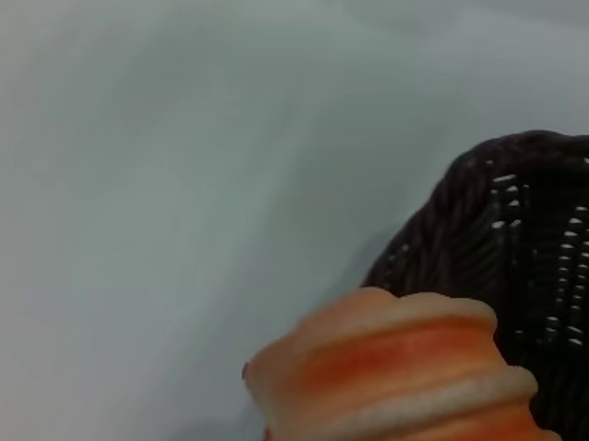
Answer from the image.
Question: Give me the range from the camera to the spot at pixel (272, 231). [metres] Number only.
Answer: 0.44

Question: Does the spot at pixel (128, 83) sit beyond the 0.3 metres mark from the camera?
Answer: Yes

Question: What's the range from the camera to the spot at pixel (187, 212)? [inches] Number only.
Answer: 18

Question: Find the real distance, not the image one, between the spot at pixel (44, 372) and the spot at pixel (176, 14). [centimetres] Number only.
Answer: 21

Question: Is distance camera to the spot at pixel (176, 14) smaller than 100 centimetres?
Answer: Yes

